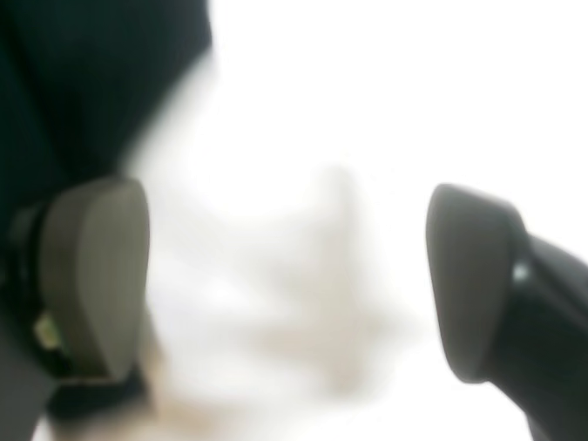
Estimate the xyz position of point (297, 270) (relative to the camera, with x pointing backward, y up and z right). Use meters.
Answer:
(-0.172, -0.018, 0.001)

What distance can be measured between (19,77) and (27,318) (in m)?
0.113

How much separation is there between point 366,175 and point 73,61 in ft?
0.346

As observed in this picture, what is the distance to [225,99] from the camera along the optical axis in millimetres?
168

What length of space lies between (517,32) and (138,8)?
0.127 meters

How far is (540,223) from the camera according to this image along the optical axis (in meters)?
0.171

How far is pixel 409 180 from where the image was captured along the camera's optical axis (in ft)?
0.557

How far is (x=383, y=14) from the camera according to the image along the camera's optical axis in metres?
0.166

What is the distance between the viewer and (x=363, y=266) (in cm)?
17.2

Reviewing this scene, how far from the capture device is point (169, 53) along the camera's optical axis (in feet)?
0.533

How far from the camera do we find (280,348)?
6.84 inches

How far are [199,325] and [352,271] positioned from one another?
0.059m

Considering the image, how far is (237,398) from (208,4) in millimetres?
140

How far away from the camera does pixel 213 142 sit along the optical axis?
16.8cm

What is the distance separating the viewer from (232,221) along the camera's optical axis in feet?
0.559

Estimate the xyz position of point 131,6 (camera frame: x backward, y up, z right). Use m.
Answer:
(-0.158, 0.070, -0.053)

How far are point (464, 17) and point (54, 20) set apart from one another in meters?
0.136

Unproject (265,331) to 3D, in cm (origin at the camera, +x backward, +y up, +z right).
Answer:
(-17.3, -4.1, -1.1)
